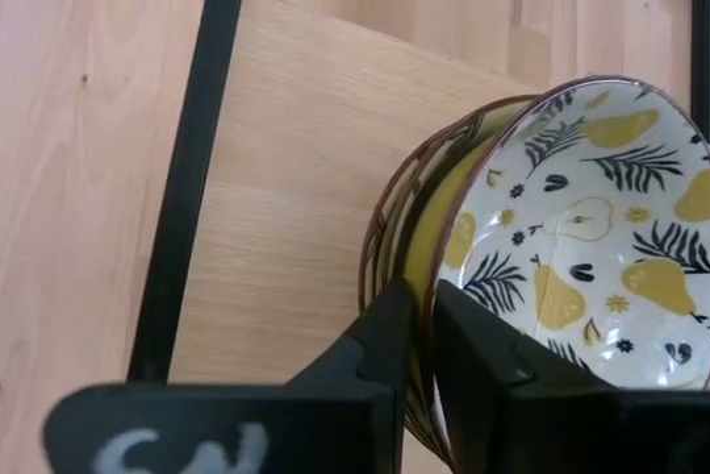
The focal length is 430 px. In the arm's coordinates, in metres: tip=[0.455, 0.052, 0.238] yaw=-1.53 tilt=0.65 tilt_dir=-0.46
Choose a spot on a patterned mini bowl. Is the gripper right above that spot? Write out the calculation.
Patterned mini bowl: at (587, 225)
Going straight down, the gripper lands at: (329, 317)
Offset right in the picture ≈ 0.071 m
Offset up in the picture ≈ 0.031 m
Picture right, in the arm's axes = (cos(yaw), sin(yaw)) = (cos(-1.53), sin(-1.53)) = (0.041, -0.999)
Picture up, in the arm's axes = (-sin(yaw), cos(yaw)) = (0.999, 0.041)
Move = offset right × picture right + offset up × picture up = 0.071 × (0.041, -0.999) + 0.031 × (0.999, 0.041) = (0.034, -0.070) m
Goal = tip + move = (0.455, 0.052) + (0.034, -0.070) = (0.489, -0.018) m
Distance to move = √(0.034² + (-0.070)²) = 0.078 m
Lined up (within 0.02 m)? 0.078 ≥ 0.02, so no
